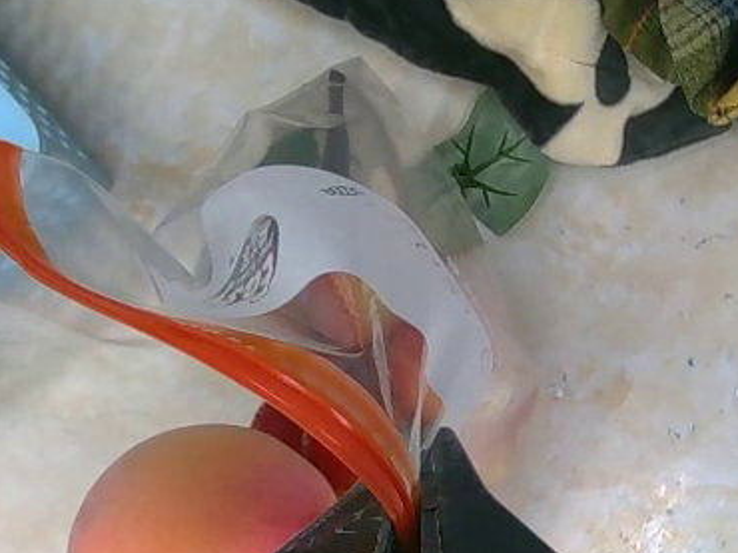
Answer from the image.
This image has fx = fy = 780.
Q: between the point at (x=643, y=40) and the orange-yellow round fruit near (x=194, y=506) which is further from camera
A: The point at (x=643, y=40).
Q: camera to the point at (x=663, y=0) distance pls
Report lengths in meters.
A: 0.22 meters.
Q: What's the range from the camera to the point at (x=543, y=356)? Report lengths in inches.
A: 14 inches.
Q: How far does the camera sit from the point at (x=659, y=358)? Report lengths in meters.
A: 0.35 meters.
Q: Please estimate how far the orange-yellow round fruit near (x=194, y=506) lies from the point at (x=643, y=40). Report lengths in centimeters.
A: 24 centimeters.
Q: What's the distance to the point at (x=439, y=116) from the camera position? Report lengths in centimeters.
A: 38 centimeters.
